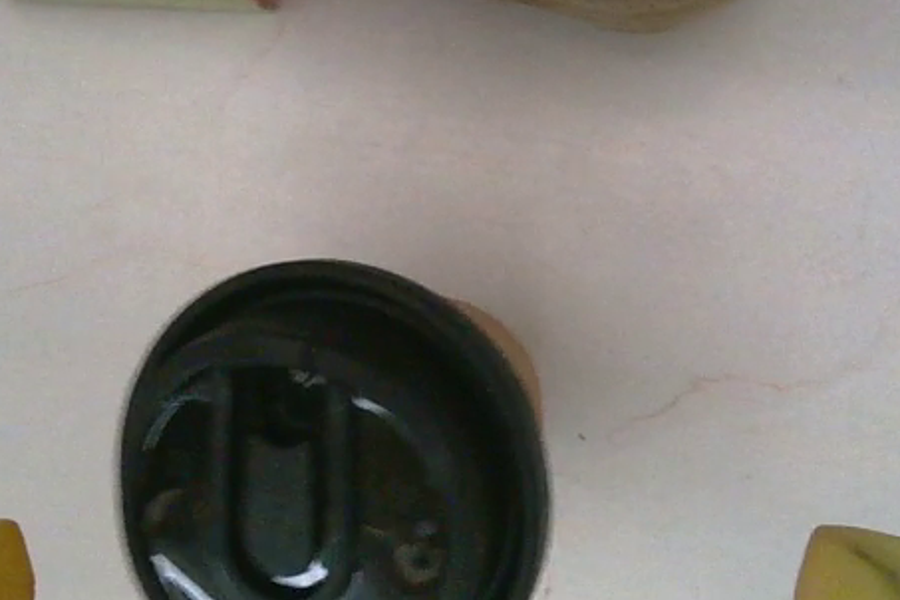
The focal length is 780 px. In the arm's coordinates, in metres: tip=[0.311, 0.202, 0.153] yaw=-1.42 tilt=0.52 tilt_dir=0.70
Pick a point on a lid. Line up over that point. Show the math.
Lid: pixel (332, 489)
Going straight down, the gripper lands at: (478, 478)
Error right in the image ≈ -0.025 m
Error up in the image ≈ -0.003 m
Image right, in the arm's axes = (cos(yaw), sin(yaw)) = (cos(-1.42), sin(-1.42)) = (0.150, -0.989)
Image up, in the arm's axes = (-sin(yaw), cos(yaw)) = (0.989, 0.150)
Move = error right × image right + error up × image up = -0.025 × (0.150, -0.989) + (-0.003) × (0.989, 0.150) = (-0.007, 0.024) m
New position = tip + move = (0.311, 0.202) + (-0.007, 0.024) = (0.304, 0.226) m
Length of the move = √((-0.007)² + 0.024²) = 0.025 m
Lined up to begin with (within 0.02 m)? 0.025 ≥ 0.02, so no
